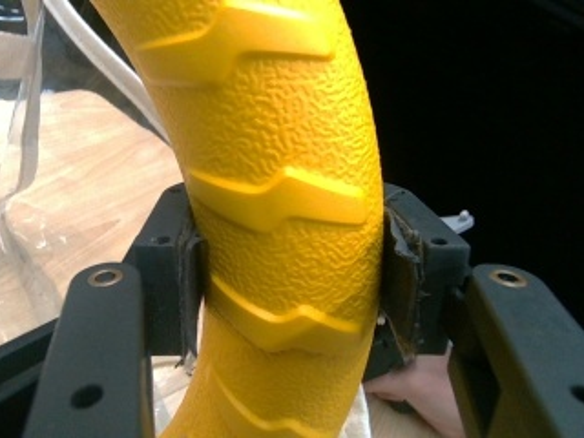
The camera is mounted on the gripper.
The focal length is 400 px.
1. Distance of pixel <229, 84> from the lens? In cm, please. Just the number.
7
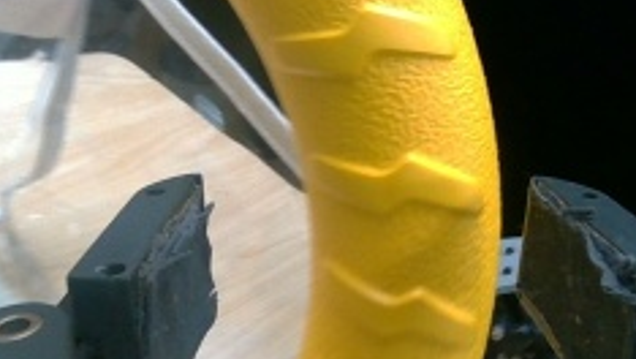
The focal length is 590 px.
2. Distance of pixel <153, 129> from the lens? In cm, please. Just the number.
52
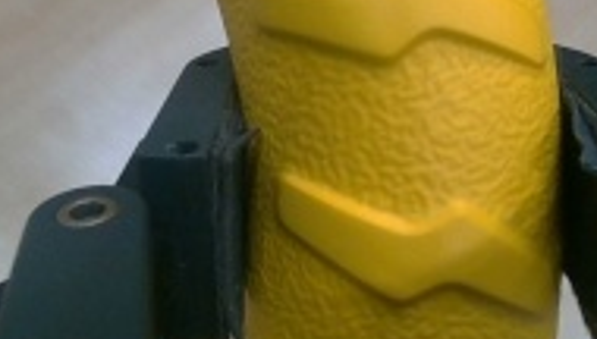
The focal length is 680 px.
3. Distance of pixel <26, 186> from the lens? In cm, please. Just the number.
22
